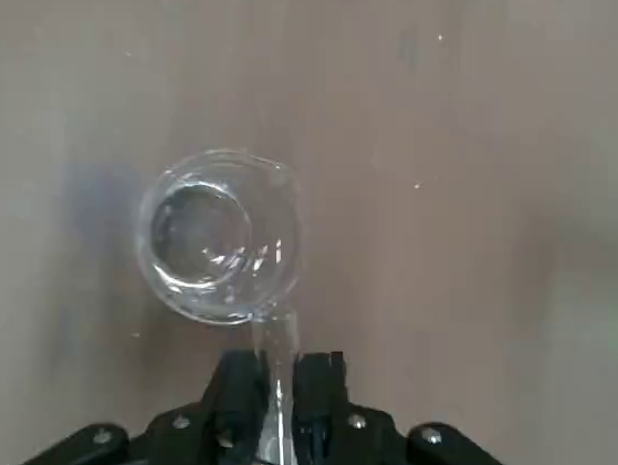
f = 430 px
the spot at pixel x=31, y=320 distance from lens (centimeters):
24.6
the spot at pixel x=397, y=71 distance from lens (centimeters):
33.9
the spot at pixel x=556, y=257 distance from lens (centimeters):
40.9
